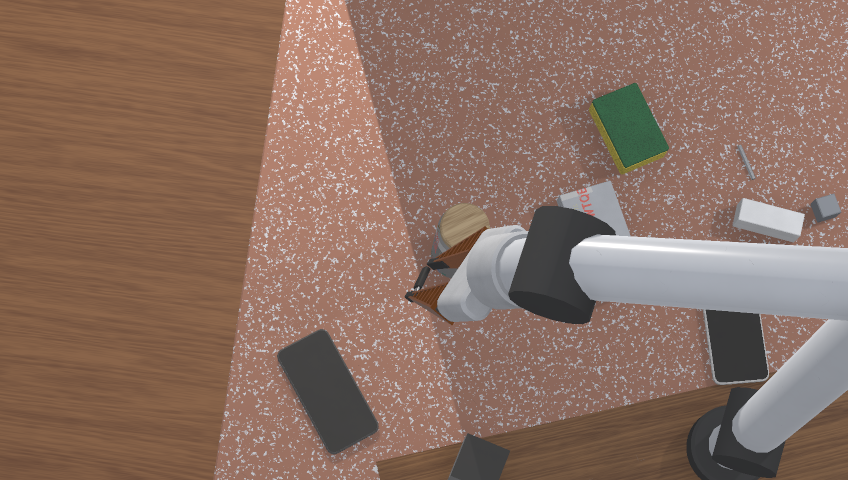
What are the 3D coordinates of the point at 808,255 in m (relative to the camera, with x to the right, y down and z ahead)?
(0.320, 0.013, 1.422)

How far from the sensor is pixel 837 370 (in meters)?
1.57

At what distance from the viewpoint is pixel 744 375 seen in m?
2.19

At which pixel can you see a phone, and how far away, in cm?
(327, 391), 215.4 cm

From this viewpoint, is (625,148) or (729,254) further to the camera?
(625,148)

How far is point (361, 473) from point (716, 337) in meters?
0.49

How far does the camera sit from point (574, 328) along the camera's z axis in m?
2.21

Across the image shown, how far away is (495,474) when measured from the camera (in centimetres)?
209.0

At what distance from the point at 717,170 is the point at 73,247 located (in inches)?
44.87

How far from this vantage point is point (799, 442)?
2182 mm

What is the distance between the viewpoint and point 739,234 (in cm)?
225.2

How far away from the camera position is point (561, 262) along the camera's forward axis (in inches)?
60.80

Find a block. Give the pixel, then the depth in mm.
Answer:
[768, 220], 2224 mm

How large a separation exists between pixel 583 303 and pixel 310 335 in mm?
692

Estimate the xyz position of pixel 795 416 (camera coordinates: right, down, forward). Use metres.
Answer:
(0.387, 0.184, 1.778)

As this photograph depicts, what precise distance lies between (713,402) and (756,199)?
0.28 m

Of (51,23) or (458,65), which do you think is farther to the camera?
(51,23)

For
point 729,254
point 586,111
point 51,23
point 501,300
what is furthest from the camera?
point 51,23

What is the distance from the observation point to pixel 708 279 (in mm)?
1464
